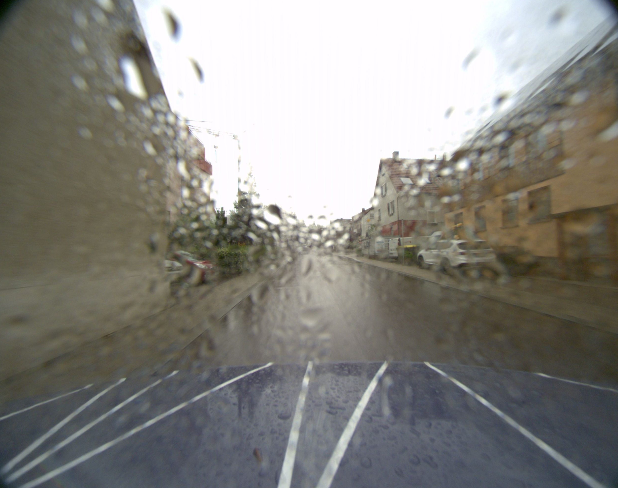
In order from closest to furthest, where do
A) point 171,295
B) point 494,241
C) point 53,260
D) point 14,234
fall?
1. point 14,234
2. point 53,260
3. point 171,295
4. point 494,241

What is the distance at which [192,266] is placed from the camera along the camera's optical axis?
9507mm

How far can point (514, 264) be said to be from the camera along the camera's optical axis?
9.36 m

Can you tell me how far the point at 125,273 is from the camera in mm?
4448

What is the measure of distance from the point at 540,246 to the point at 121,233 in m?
13.7

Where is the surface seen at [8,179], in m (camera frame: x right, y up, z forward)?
(-3.64, 0.77, 2.79)

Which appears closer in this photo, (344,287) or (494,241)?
(344,287)

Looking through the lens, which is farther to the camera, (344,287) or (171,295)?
(344,287)

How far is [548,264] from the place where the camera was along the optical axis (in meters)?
8.60

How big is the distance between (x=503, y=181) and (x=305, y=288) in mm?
10816

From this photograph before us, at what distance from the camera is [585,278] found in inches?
298

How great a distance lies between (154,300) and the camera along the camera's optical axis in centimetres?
518

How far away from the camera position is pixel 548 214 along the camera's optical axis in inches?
349

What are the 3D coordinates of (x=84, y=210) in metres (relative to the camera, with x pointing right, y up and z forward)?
(-3.61, 0.54, 3.69)

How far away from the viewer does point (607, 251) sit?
655 centimetres

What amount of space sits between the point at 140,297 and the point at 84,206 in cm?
204

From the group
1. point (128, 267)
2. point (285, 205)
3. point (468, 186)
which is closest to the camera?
point (128, 267)

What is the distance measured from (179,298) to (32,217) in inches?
196

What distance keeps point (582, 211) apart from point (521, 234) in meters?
2.46

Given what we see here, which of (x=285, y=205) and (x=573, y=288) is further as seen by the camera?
(x=285, y=205)

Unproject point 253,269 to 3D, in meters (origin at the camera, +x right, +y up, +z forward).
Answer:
(-3.71, -1.69, 15.07)

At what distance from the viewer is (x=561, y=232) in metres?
7.95

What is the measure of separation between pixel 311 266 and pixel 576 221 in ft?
46.0
